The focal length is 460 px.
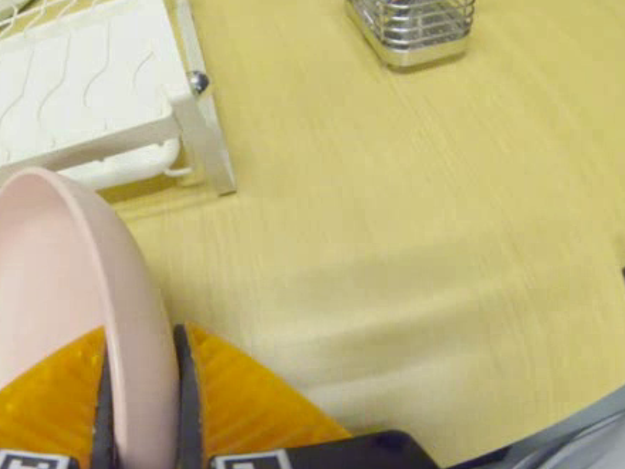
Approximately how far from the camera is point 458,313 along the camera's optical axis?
21.7 cm

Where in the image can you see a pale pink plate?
(46, 297)

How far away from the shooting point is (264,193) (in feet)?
0.852

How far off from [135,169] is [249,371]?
6.38 inches

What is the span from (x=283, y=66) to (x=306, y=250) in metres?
0.170

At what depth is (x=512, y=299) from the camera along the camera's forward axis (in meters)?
0.217

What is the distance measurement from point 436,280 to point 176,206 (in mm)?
153

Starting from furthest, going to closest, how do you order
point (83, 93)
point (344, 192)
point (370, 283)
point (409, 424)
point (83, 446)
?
point (83, 93) → point (344, 192) → point (370, 283) → point (409, 424) → point (83, 446)

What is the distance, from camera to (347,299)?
0.737 feet

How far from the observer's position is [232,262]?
0.783 ft

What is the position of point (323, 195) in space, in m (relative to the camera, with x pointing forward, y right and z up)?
(0.257, 0.006, 0.025)

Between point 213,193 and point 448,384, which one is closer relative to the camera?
point 448,384

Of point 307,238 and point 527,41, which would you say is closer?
point 307,238

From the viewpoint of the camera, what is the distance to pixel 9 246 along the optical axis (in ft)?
0.645

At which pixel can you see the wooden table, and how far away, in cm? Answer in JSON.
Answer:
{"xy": [436, 226], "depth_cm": 24.1}

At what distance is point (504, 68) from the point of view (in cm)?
29.5

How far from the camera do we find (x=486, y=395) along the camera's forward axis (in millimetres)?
194

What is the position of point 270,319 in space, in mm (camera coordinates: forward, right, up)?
(222, -18, -47)

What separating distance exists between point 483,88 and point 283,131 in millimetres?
147

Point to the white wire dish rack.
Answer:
(3, 112)
